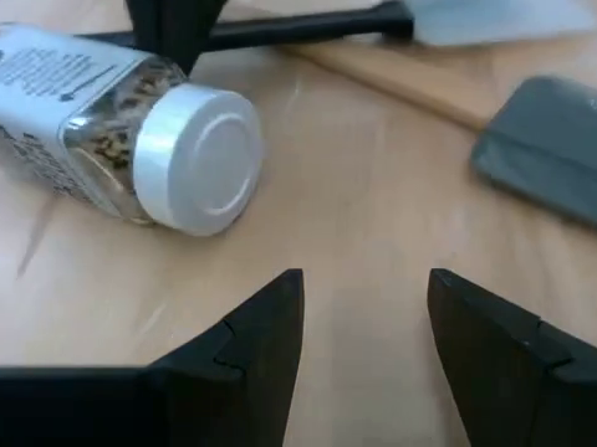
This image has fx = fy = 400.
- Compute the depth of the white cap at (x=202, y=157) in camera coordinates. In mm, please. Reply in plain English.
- 120mm from the camera.
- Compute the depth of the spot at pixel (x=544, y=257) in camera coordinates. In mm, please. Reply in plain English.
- 117mm from the camera.
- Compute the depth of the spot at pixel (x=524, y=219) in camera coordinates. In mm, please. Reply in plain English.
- 125mm from the camera.
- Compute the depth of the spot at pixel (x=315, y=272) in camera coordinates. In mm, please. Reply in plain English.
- 125mm from the camera.
